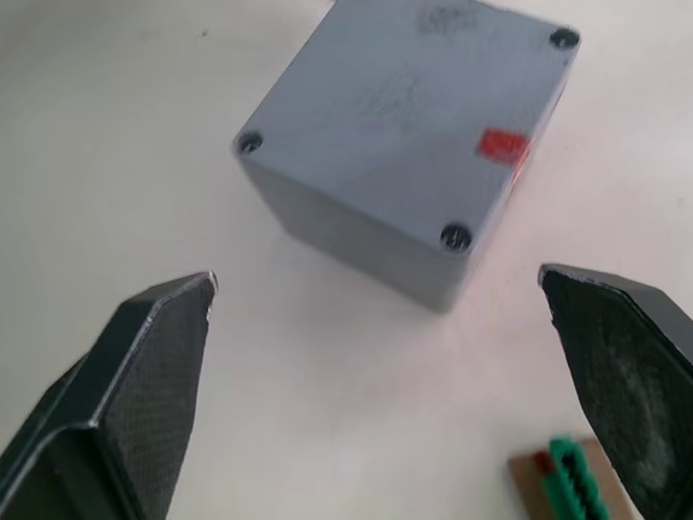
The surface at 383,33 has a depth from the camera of 14 cm.
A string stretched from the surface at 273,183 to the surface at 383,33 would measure 6 cm.
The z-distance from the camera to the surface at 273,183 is 14 cm.
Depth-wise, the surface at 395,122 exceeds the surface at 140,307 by 5 cm.
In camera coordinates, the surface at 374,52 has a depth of 14 cm.
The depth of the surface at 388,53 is 14 cm.
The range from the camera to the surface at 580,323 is 9 cm.
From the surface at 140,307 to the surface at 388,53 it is 10 cm.
